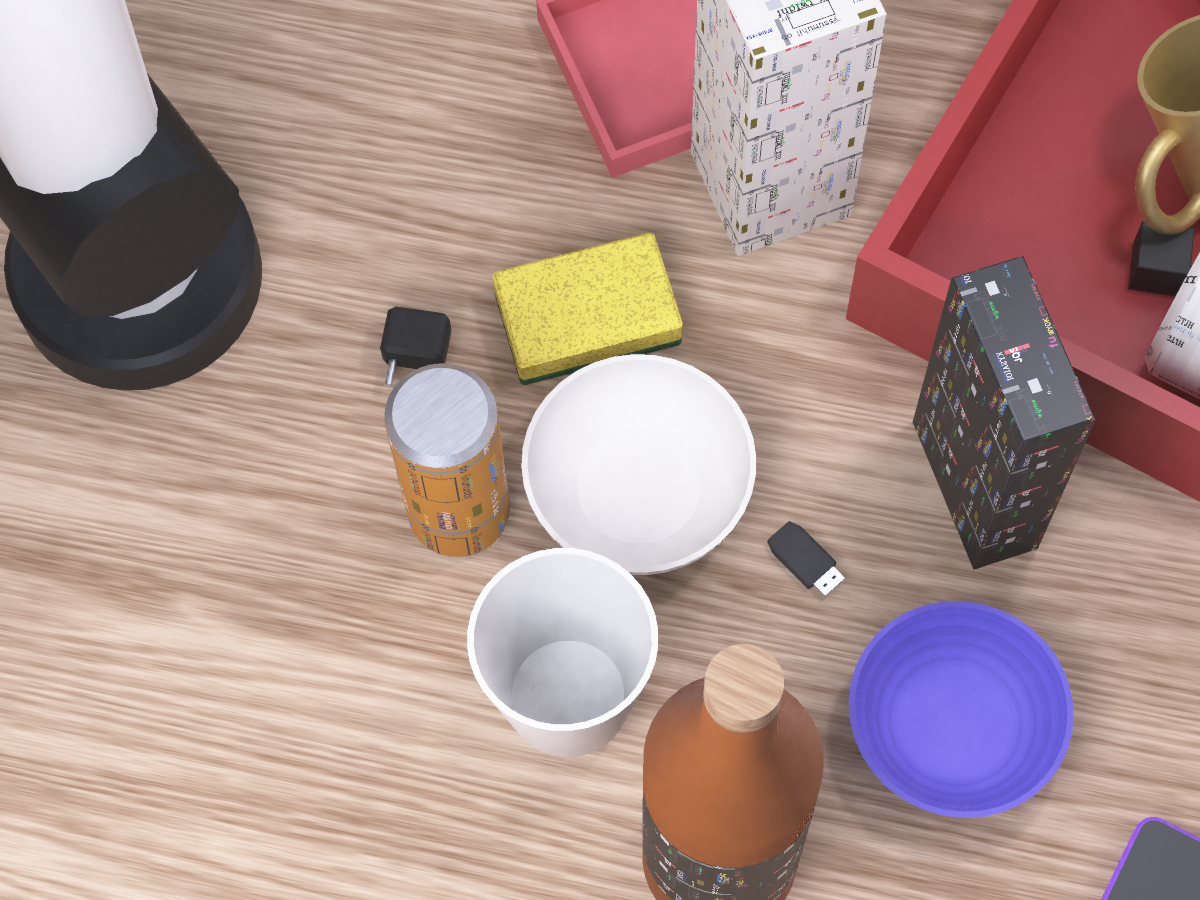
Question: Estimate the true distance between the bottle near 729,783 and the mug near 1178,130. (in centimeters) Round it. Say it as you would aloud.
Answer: Forty-six centimetres.

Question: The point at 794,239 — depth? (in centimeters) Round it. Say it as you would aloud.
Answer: One hundred thirty-four centimetres.

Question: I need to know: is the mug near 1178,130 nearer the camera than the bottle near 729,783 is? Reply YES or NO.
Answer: NO.

